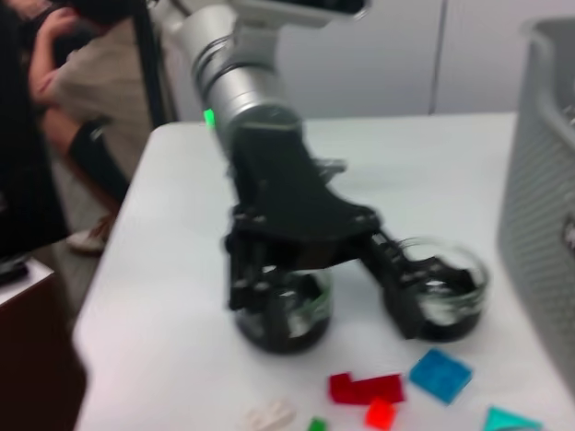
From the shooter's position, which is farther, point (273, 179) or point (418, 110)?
point (418, 110)

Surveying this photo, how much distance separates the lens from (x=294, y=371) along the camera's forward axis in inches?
15.27

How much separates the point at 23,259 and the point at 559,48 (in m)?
0.70

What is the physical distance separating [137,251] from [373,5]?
0.48 metres

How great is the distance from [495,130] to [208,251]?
407 mm

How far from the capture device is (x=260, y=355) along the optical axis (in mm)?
401

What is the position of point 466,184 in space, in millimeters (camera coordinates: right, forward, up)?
(188, 587, 32)

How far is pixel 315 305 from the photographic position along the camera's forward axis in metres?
0.37

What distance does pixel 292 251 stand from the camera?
27.6 centimetres

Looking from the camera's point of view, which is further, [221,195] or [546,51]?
[221,195]

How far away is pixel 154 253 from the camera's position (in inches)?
19.92

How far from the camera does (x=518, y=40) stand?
2.538 feet

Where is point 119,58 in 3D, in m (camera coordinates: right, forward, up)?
(-0.388, 1.304, 0.363)

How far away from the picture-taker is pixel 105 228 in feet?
5.56

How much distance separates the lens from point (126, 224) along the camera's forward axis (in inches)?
21.50

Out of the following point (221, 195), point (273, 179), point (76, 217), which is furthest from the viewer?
point (76, 217)

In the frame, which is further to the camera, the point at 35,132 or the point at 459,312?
the point at 35,132

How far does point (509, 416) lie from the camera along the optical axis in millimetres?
340

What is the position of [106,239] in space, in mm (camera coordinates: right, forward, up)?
(-546, 1698, -74)

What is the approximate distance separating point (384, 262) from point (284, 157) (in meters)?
0.08

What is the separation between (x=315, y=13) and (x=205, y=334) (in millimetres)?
240

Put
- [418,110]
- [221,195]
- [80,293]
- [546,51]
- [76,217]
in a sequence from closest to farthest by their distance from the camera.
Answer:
1. [546,51]
2. [221,195]
3. [418,110]
4. [80,293]
5. [76,217]

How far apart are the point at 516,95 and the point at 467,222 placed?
37.6 cm
